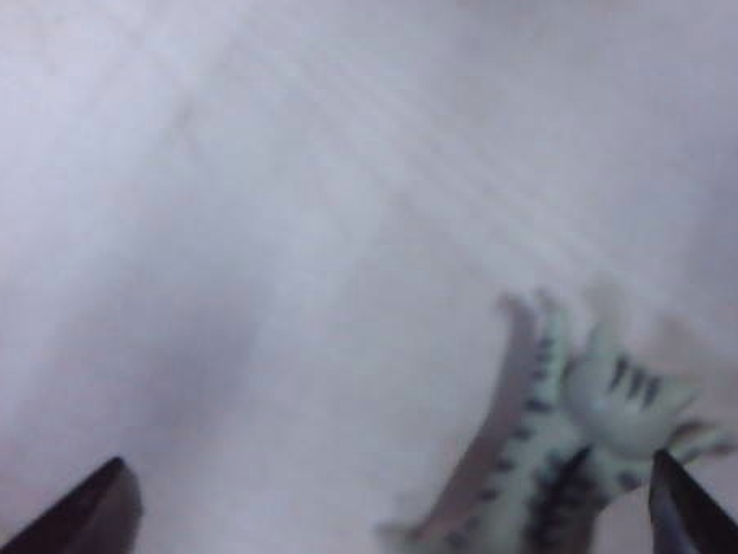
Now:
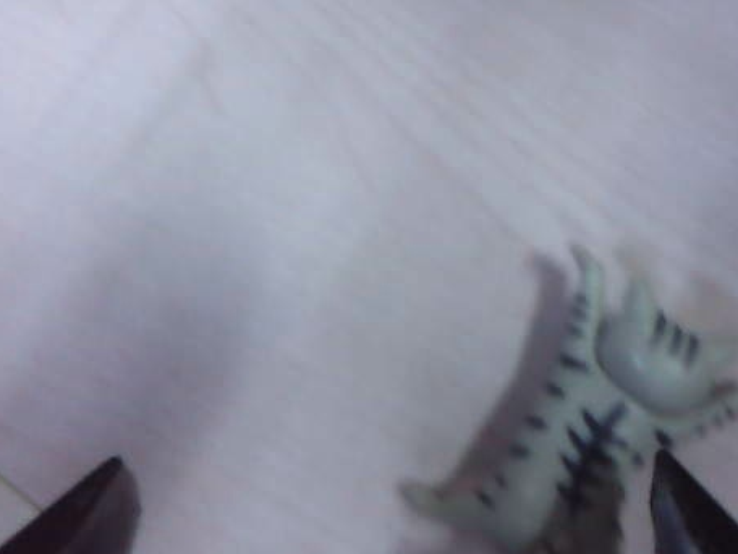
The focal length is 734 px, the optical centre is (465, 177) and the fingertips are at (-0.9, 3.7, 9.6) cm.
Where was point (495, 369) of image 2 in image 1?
[468, 410]
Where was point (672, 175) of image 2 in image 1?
[635, 217]
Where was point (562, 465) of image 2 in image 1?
[530, 507]
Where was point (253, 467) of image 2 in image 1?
[237, 504]
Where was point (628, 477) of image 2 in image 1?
[594, 517]
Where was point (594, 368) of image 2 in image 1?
[560, 410]
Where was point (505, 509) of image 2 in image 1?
[477, 549]
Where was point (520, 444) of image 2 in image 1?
[490, 486]
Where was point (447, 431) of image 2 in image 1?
[422, 473]
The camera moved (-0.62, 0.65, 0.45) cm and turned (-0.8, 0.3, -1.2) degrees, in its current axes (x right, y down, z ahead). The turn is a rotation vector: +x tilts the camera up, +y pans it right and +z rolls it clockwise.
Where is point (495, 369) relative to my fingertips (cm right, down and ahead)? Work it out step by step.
Same point in image 1: (468, 410)
Lens distortion: small
With the camera's turn undone = (468, 410) rotated by (0.8, -0.3, 1.2) degrees = (459, 399)
Parallax in x = 459 − 495 = -36 px
Pixels from centre = 459 − 465 = -6 px
Depth = (focal length × move right − pixels from centre × move ahead) ÷ parallax = (734 × (-0.62) − (-6) × 0.45) ÷ (-36) = (-455.08 − (-2.7)) ÷ (-36) = -452.38 ÷ (-36) = 12.6 cm
Right of the camera = (x − centre x) × depth ÷ focal length = (495 − 465) × 12.6 ÷ 734 = 0.5 cm
Down from the camera = (y − centre y) × depth ÷ focal length = (369 − 177) × 12.6 ÷ 734 = 3.3 cm
Offset = (right, down, depth) − fingertips = (0.5, 3.3, 12.6) − (-0.9, 3.7, 9.6) = (1.4, -0.4, 3.0) cm
If I closed now, would that point be between the fingertips? no
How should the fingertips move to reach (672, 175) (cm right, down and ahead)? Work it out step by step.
Same point in image 1: (635, 217)
Lens distortion: small
With the camera's turn undone = (635, 217) rotated by (0.8, -0.3, 1.2) degrees = (630, 210)
Parallax in x = 630 − 672 = -42 px
Pixels from centre = 630 − 465 = 165 px
Depth = (focal length × move right − pixels from centre × move ahead) ÷ parallax = (734 × (-0.62) − 165 × 0.45) ÷ (-42) = (-455.08 − 74.25) ÷ (-42) = -529.33 ÷ (-42) = 12.6 cm
Right of the camera = (x − centre x) × depth ÷ focal length = (672 − 465) × 12.6 ÷ 734 = 3.6 cm
Down from the camera = (y − centre y) × depth ÷ focal length = (175 − 177) × 12.6 ÷ 734 = 0.0 cm
Offset = (right, down, depth) − fingertips = (3.6, 0.0, 12.6) − (-0.9, 3.7, 9.6) = (4.5, -3.7, 3.0) cm
If I closed now, would that point be between the fingertips? no
